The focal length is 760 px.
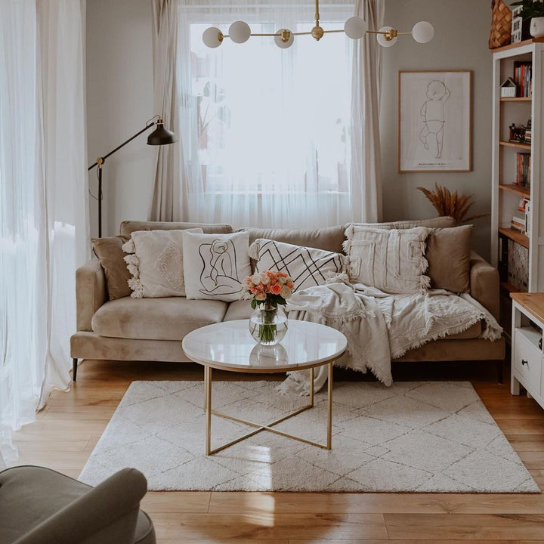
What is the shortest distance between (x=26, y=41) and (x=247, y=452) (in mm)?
2334

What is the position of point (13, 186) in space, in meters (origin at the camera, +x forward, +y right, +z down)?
(3.69, -1.25, -0.42)

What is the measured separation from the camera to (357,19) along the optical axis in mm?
3492

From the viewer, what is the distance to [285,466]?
330 cm

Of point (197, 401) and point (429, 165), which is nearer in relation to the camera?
point (197, 401)

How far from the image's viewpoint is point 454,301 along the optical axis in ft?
14.6

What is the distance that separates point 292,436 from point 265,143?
2.44m

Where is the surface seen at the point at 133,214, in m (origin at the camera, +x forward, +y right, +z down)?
(5.52, -1.01, -0.42)

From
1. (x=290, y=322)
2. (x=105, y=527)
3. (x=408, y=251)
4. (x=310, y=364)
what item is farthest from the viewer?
(x=408, y=251)

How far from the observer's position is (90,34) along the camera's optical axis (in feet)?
17.5

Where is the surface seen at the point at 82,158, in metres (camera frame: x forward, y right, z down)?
(4.88, -1.21, -0.73)

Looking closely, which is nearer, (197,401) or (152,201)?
(197,401)

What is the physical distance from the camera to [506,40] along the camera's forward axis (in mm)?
4785

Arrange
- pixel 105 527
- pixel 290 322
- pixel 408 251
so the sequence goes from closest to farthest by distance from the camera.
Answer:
pixel 105 527 → pixel 290 322 → pixel 408 251

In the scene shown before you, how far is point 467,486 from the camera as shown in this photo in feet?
10.2

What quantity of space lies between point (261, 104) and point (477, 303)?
2.04 metres

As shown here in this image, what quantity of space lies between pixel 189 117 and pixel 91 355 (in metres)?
1.85

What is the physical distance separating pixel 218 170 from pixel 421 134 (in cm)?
145

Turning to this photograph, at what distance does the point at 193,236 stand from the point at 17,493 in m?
2.75

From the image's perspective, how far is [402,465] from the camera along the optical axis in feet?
10.8

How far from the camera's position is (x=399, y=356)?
13.9 ft

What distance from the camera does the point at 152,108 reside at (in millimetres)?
5402

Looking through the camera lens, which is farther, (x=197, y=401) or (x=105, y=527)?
(x=197, y=401)
